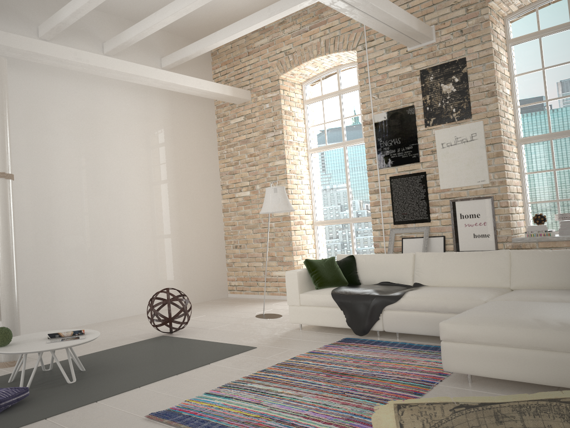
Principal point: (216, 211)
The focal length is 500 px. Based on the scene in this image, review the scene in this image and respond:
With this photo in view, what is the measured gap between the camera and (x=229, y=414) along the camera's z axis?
10.2ft

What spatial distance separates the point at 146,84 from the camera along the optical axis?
7499 mm

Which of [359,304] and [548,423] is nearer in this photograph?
[548,423]

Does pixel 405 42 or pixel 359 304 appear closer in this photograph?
pixel 359 304

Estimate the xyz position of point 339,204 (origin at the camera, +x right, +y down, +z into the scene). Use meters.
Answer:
(2.07, -0.12, 8.35)

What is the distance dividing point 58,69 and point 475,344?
630cm

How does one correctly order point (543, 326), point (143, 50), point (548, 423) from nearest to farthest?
point (548, 423), point (543, 326), point (143, 50)

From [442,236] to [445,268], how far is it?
1.45 m

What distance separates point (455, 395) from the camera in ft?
10.3

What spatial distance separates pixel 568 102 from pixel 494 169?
4.10ft

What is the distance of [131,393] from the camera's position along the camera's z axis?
3688 millimetres

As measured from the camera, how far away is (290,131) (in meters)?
8.44

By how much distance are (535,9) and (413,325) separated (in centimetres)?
458

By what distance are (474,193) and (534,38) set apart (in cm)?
214

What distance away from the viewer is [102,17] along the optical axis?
7798 millimetres

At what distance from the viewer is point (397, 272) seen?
554 centimetres

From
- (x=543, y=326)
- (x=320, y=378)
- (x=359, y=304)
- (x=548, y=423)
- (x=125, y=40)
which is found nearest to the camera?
(x=548, y=423)

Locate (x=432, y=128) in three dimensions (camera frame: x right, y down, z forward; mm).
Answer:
(2862, -1098, 6570)

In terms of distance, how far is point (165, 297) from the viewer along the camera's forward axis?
26.9 feet

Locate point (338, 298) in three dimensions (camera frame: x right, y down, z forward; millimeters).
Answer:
(1271, 914, 5187)

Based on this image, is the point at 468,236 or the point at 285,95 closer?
the point at 468,236

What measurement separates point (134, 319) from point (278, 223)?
2.85 metres

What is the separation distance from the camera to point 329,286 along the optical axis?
5578 mm
